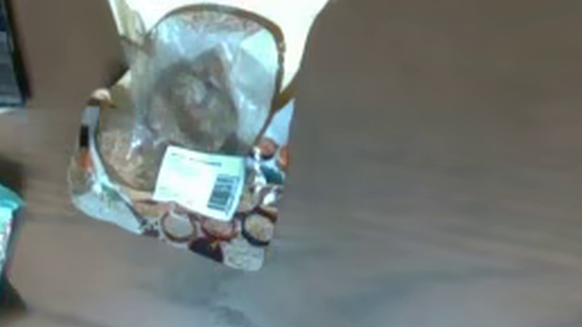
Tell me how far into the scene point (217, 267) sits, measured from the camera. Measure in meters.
0.444m

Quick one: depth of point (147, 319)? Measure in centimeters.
45.0cm

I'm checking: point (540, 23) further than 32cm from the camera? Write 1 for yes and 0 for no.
1

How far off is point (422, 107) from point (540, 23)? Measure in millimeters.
79mm

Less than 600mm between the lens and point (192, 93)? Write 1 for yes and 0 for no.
1

